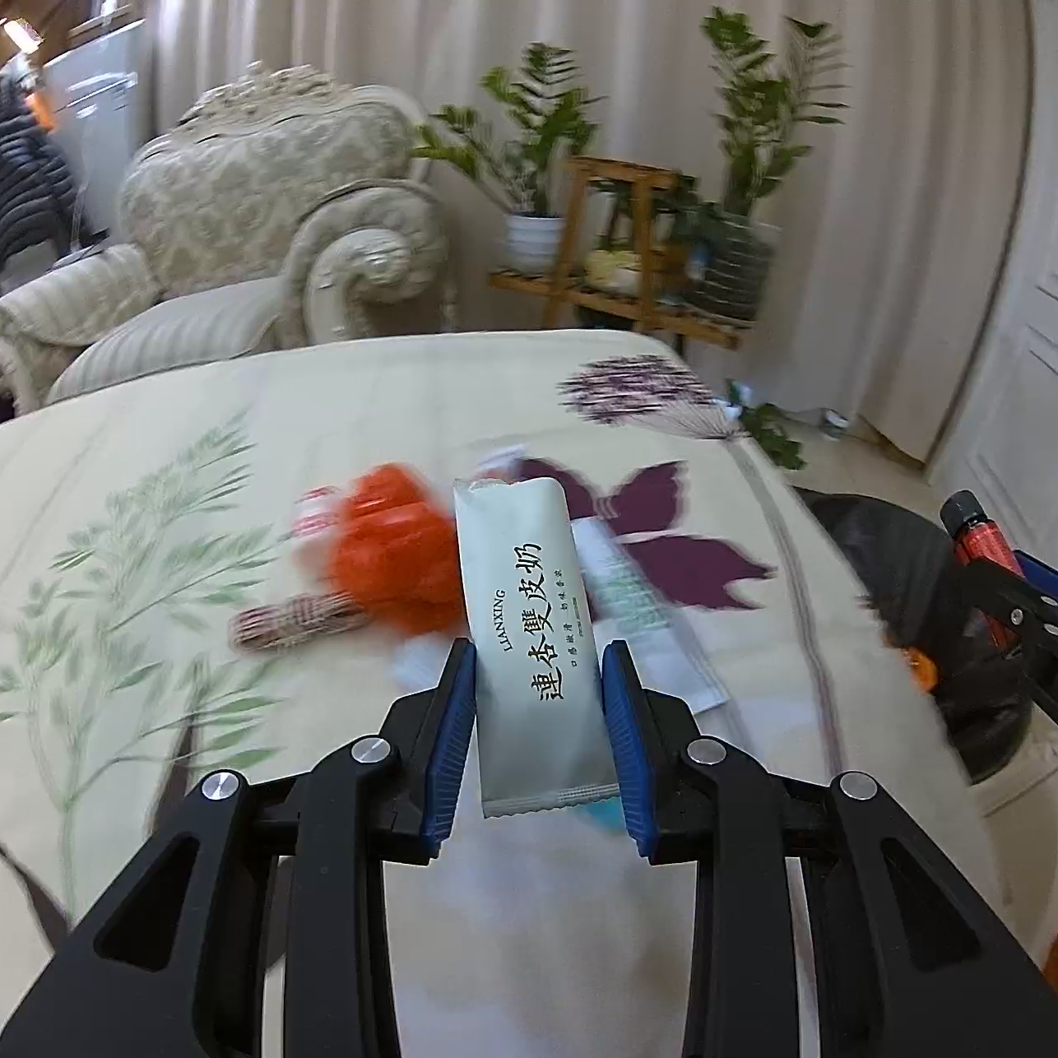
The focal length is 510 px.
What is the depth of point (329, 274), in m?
0.77
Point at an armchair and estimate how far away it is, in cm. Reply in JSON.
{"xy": [268, 239], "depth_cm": 114.9}
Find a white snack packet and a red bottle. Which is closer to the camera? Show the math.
White snack packet: at (529, 609), depth: about 12.1 cm
Red bottle: at (976, 535), depth: about 14.5 cm
Comparison: 12.1 < 14.5
Answer: white snack packet
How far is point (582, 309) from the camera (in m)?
1.01
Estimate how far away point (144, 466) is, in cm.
25.3
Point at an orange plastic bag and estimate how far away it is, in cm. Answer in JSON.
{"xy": [393, 551], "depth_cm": 16.2}
